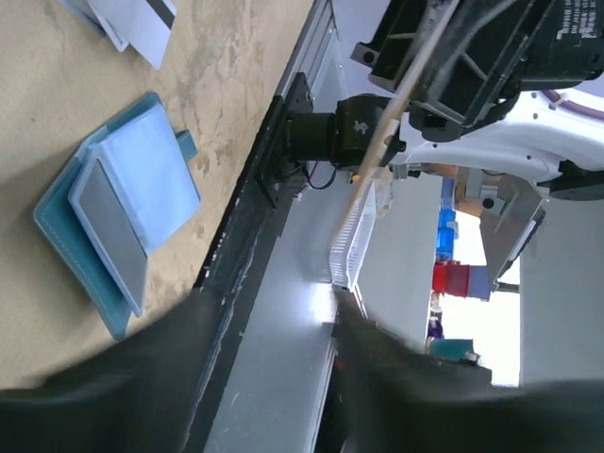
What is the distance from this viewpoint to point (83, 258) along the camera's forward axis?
217 mm

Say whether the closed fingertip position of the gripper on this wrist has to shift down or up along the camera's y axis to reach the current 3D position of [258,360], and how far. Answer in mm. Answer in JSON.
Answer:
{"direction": "down", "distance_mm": 147}

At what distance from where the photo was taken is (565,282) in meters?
2.698

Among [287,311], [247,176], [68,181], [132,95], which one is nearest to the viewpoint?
[68,181]

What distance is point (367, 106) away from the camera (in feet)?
1.581

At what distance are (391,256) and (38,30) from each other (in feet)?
8.993

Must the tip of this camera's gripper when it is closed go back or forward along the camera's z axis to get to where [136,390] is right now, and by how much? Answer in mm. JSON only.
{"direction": "back", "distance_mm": 84}

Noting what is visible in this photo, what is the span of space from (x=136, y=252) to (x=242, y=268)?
19.4 cm

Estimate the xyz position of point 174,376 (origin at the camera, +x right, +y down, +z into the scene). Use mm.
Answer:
(-26, 31, 82)

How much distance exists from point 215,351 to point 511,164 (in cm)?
38.8

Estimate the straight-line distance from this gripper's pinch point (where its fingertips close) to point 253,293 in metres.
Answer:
0.350

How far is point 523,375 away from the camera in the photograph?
2.529m

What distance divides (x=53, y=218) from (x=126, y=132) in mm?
93

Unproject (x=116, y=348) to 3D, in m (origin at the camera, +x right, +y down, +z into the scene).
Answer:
(-0.041, 0.027, 0.088)

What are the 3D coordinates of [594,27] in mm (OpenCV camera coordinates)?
(174, -119, 246)

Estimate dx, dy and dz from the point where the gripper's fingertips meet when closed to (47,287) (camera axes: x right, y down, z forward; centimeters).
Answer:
(-14.0, 1.1, 8.9)

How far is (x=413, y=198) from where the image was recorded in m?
3.020

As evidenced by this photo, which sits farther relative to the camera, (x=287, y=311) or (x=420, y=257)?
(x=420, y=257)

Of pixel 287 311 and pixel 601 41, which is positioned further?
pixel 287 311

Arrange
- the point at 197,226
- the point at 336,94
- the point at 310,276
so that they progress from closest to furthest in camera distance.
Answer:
the point at 197,226 → the point at 310,276 → the point at 336,94

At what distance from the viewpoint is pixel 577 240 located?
280.6cm

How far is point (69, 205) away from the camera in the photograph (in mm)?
214

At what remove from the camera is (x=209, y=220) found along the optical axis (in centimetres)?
40.1

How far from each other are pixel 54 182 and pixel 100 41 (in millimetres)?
107

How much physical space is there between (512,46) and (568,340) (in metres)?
2.919

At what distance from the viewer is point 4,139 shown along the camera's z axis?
0.677ft

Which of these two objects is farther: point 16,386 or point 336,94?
point 336,94
